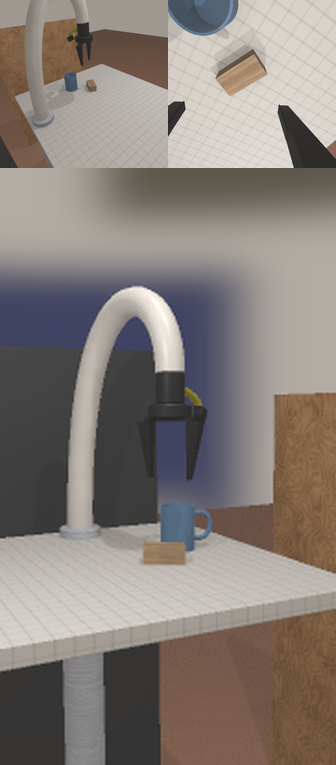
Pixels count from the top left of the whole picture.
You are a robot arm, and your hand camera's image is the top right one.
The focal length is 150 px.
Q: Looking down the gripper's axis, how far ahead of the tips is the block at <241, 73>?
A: Depth-wise, along the approach, the block at <241, 73> lies in front of the fingers by 11.8 cm.
